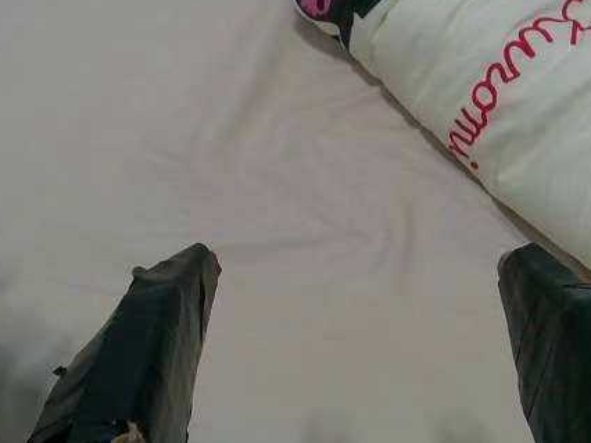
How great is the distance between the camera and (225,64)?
0.493 metres

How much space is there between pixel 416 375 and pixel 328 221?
0.119m

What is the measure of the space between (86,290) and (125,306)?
0.321 m

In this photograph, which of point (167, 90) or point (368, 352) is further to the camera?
point (167, 90)

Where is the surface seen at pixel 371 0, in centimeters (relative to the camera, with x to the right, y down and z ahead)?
(5.5, -16.3, 40.8)

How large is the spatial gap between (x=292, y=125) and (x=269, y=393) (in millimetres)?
210

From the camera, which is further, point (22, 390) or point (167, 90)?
point (167, 90)

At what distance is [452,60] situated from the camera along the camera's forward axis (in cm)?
37.3

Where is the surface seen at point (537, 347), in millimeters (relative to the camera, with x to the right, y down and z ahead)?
(38, 20, 89)

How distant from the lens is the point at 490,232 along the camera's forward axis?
1.233ft

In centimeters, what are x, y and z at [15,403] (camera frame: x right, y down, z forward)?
(-17.8, 11.5, 36.2)

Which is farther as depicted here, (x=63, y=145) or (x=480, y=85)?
(x=63, y=145)

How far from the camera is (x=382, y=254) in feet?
1.231

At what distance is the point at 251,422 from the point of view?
0.327 m

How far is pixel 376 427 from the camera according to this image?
0.319m

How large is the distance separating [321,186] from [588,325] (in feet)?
1.106

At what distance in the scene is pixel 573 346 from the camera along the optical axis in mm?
77

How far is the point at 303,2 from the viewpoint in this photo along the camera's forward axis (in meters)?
0.456

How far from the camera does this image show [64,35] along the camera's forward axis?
1.743ft

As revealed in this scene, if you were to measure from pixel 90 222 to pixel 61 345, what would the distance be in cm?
9.0

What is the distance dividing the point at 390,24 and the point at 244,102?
0.440ft
